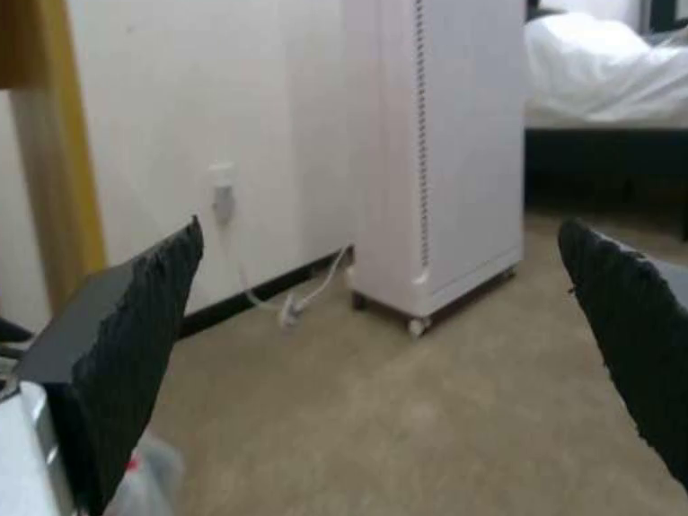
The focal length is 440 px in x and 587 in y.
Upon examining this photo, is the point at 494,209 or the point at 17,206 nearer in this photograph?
the point at 17,206

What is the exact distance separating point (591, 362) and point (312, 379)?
2.238 ft

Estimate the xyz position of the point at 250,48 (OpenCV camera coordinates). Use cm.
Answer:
(-30.8, -51.6, 141.9)

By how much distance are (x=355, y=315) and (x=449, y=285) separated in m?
0.311

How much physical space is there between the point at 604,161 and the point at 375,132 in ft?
4.238

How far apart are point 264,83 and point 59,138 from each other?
100.2 centimetres

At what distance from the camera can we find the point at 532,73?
6.665 ft

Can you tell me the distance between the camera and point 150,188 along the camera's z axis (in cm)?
126.7

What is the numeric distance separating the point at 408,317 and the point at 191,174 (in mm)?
732

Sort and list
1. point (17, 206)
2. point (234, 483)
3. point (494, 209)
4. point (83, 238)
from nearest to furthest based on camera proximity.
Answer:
point (83, 238) → point (234, 483) → point (17, 206) → point (494, 209)

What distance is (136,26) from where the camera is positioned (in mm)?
1189

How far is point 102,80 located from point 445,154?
3.044 ft

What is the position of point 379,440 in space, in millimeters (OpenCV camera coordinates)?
(72, 276, 893)

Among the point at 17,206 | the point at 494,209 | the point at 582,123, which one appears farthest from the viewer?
the point at 582,123

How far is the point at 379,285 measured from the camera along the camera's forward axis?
1.302 metres

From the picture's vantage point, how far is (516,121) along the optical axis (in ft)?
4.528

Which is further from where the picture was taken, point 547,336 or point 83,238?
point 547,336

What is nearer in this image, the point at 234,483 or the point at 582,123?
the point at 234,483

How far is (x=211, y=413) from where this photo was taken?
1023mm

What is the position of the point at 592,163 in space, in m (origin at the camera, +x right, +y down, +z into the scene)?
(1.130, -0.322, 1.956)

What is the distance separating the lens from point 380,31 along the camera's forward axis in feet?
3.672

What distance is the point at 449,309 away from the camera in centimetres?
137.4

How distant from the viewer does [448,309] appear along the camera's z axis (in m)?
1.374
